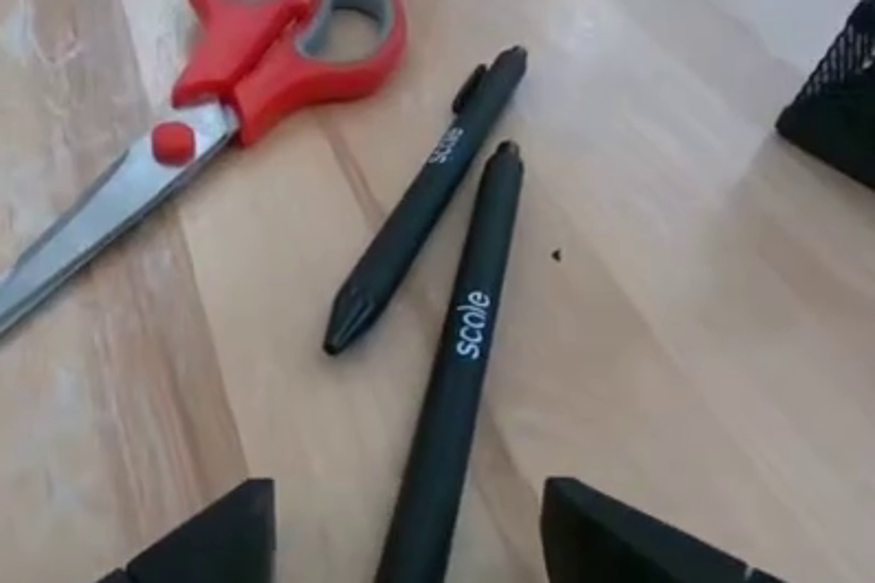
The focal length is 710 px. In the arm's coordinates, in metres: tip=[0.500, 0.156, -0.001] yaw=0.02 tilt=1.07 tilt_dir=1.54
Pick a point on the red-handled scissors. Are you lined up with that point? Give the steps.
Red-handled scissors: pixel (159, 139)
Going straight down, the gripper lands at: (404, 513)
Gap right in the image ≈ -0.051 m
Gap up in the image ≈ 0.087 m
Image right, in the arm's axes = (cos(yaw), sin(yaw)) = (cos(0.02), sin(0.02)) = (1.000, 0.020)
Image up, in the arm's axes = (-sin(yaw), cos(yaw)) = (-0.020, 1.000)
Move = gap right × image right + gap up × image up = -0.051 × (1.000, 0.020) + 0.087 × (-0.020, 1.000) = (-0.053, 0.086) m
New position = tip + move = (0.500, 0.156) + (-0.053, 0.086) = (0.447, 0.242) m
Distance to move = √((-0.053)² + 0.086²) = 0.101 m
Lined up (within 0.02 m)? 0.101 ≥ 0.02, so no
